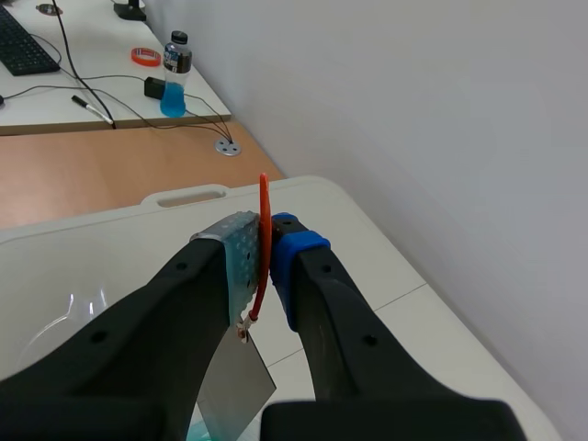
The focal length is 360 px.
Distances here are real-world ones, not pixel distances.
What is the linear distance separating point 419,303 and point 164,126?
816 mm

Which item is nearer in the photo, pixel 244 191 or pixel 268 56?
pixel 244 191

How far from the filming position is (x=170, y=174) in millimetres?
867

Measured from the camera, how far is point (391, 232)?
74.5cm

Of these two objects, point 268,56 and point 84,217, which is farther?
point 268,56

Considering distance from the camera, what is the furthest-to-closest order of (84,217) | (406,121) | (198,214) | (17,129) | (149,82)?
1. (149,82)
2. (17,129)
3. (406,121)
4. (198,214)
5. (84,217)

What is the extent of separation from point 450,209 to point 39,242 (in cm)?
60.8

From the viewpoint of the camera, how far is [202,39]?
1186 millimetres

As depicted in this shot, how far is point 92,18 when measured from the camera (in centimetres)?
126.0

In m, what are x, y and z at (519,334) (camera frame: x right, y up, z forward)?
(0.359, -0.190, 0.579)

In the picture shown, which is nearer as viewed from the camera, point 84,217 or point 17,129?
point 84,217

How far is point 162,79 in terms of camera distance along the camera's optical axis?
112.3cm

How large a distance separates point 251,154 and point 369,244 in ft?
1.810

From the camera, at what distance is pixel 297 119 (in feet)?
2.959

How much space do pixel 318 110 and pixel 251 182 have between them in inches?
9.88

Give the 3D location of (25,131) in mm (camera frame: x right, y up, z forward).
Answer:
(-632, 200, 818)

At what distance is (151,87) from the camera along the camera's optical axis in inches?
40.21

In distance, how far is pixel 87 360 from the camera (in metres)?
0.057

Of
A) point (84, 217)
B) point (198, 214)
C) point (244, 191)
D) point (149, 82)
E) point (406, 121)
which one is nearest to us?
point (84, 217)

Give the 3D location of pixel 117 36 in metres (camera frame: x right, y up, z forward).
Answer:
(-0.632, 0.632, 1.231)

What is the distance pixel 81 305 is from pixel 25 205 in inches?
17.75

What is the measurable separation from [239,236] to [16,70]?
1.154 meters

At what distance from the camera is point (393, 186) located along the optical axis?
718mm
